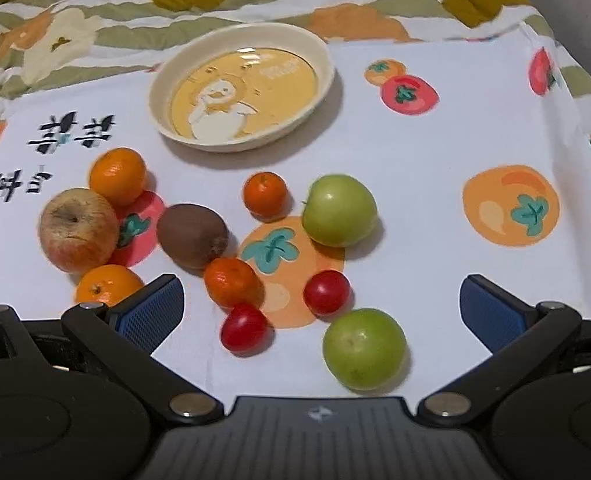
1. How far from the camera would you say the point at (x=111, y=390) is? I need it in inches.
About 2.4 in.
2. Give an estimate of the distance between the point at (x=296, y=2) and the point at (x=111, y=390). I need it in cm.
Close to 92.8 cm.
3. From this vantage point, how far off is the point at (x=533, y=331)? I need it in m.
Looks like 0.077 m.
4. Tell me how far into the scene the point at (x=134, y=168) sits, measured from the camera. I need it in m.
About 0.368 m.
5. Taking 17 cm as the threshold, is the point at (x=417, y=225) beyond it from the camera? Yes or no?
yes
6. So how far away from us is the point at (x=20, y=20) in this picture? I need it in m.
The point at (x=20, y=20) sits about 1.057 m away.
